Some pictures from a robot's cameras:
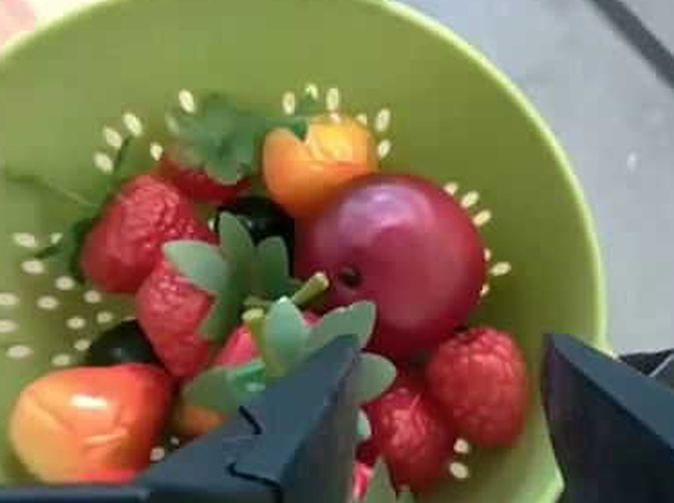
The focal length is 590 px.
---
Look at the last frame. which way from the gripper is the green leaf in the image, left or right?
Left.
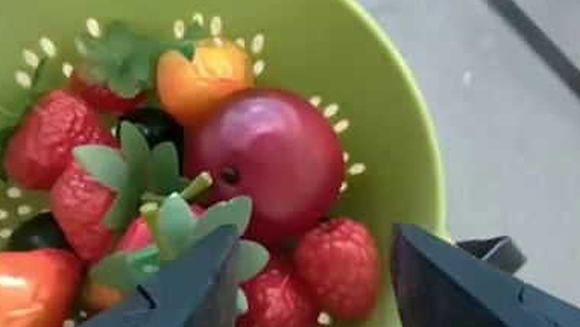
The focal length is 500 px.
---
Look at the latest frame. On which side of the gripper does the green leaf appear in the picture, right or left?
Left.
